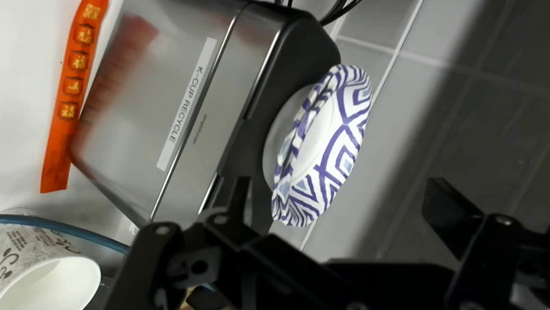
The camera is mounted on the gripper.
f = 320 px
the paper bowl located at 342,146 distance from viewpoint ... 22.6 cm.
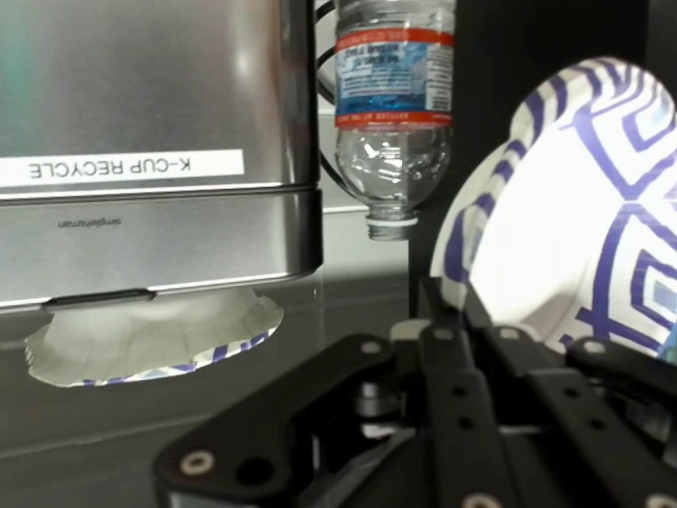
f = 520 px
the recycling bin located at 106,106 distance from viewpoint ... 23.7 cm.
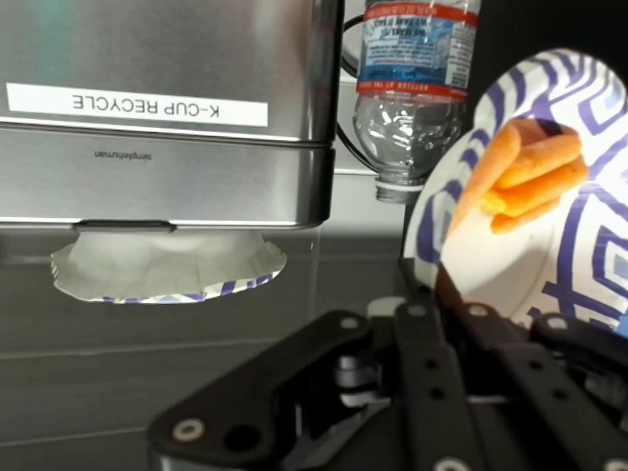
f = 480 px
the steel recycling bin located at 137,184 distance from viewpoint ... 24.9 cm.
